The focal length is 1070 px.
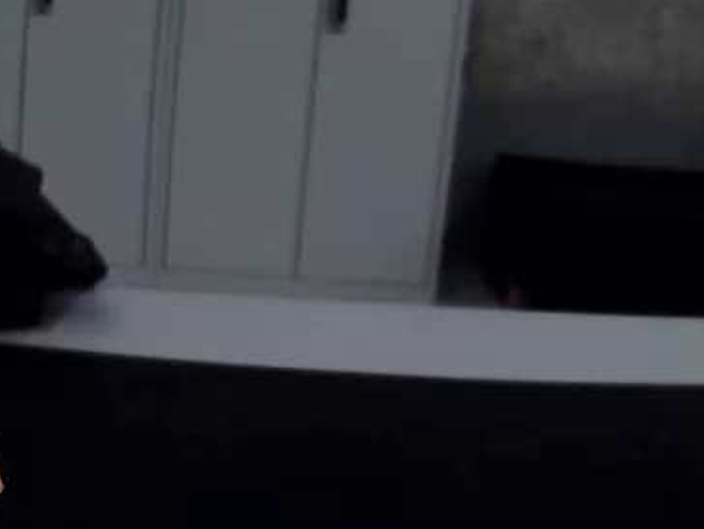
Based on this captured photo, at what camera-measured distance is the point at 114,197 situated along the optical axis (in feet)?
11.699

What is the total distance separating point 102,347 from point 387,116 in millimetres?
2695

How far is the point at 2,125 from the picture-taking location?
3459 millimetres

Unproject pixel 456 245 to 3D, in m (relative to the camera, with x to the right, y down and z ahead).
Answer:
(0.420, -0.077, 4.260)

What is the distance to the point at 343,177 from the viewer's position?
360.2cm

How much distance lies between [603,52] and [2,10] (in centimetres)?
232.9

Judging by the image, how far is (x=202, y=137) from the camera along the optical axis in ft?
11.583

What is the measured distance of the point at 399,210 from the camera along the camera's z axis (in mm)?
3644

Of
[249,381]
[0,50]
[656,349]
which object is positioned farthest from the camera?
[0,50]

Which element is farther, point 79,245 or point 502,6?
point 502,6

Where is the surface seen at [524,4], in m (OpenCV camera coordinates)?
(0.670, -1.015, 4.016)

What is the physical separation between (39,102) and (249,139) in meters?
0.743

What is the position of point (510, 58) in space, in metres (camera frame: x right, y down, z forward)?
(0.620, -0.806, 4.074)

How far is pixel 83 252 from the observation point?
38.53 inches

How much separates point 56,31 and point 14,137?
15.56 inches

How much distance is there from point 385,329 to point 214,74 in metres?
2.543

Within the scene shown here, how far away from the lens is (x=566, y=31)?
4060 millimetres

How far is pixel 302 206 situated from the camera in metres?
3.622

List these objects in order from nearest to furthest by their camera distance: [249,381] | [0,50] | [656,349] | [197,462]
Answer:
[197,462] < [249,381] < [656,349] < [0,50]

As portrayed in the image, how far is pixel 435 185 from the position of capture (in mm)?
3624

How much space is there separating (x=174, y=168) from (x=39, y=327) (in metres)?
2.624

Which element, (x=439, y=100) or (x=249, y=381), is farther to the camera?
(x=439, y=100)

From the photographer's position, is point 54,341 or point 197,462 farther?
point 54,341
